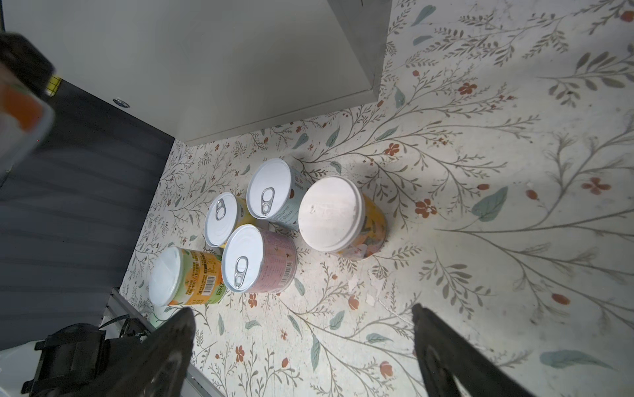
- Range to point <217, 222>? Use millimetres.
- 322 mm
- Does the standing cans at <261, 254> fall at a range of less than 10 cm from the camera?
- no
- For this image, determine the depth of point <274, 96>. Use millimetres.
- 333 mm
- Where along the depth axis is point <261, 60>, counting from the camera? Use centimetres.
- 27.3 cm
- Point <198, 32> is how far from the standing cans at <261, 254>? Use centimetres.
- 24.7 cm
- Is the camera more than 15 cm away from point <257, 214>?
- yes
